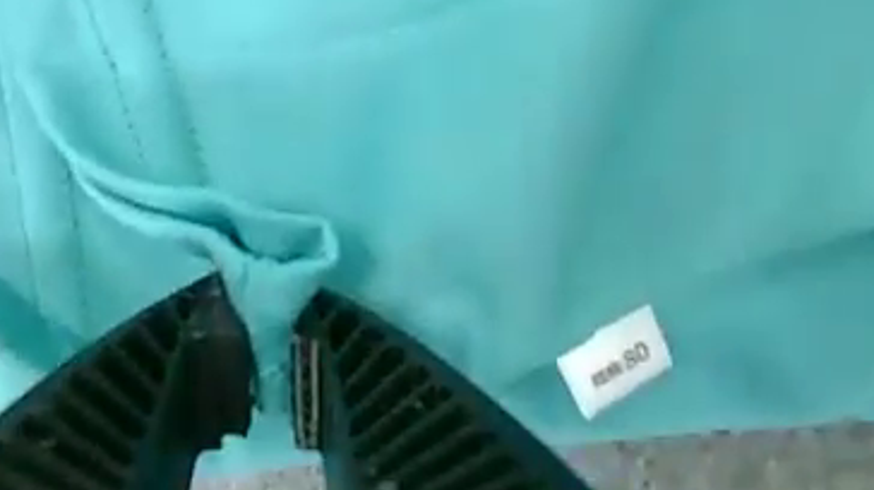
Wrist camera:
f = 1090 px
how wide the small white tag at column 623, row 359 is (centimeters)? approx. 1.5cm
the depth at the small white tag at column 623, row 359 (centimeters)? approx. 14.9cm
